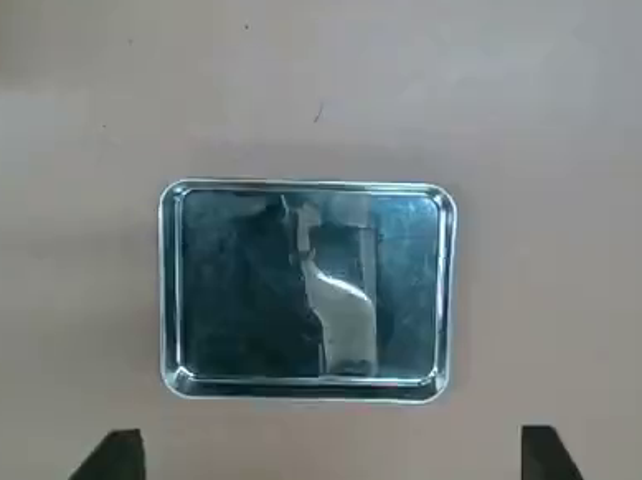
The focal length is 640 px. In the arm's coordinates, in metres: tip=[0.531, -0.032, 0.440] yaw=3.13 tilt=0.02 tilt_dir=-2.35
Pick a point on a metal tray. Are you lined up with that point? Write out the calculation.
Metal tray: pixel (307, 287)
Where the gripper would land: (360, 218)
Offset right in the image ≈ -0.049 m
Offset up in the image ≈ -0.064 m
Image right, in the arm's axes = (cos(yaw), sin(yaw)) = (cos(3.13), sin(3.13)) = (-1.000, 0.012)
Image up, in the arm's axes = (-sin(yaw), cos(yaw)) = (-0.012, -1.000)
Move = offset right * image right + offset up * image up = -0.049 * (-1.000, 0.012) + (-0.064) * (-0.012, -1.000) = (0.050, 0.063) m
Target = tip + move = (0.531, -0.032) + (0.050, 0.063) = (0.581, 0.031) m
Length of the move = sqrt(0.050^2 + 0.063^2) = 0.080 m
Lined up (within 0.02 m)? 0.080 >= 0.02, so no
